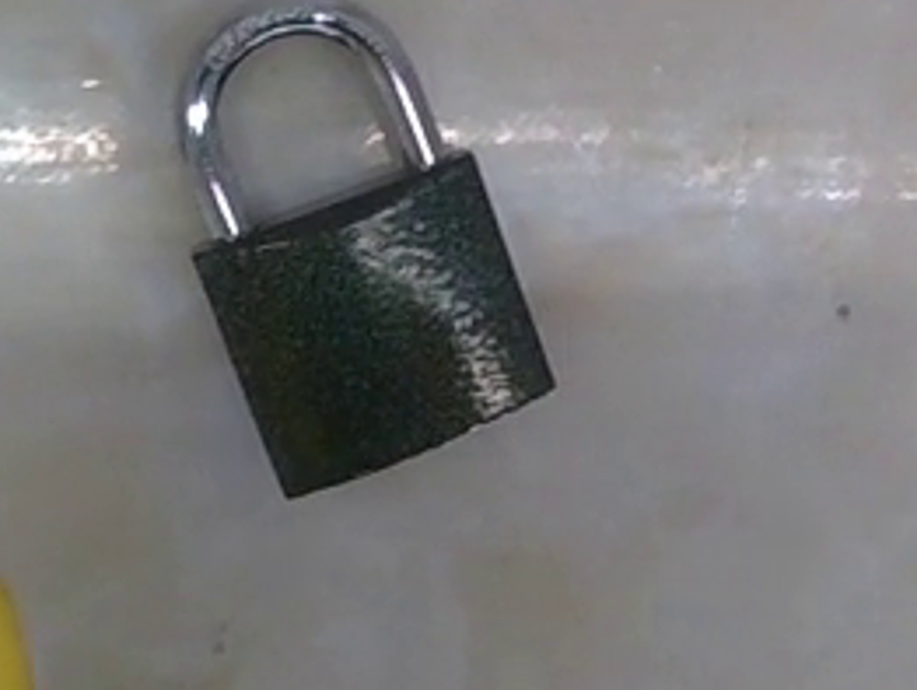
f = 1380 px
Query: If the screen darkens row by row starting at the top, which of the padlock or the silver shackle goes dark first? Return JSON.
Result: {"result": "the silver shackle"}
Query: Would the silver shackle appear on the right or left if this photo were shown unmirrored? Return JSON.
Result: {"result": "left"}
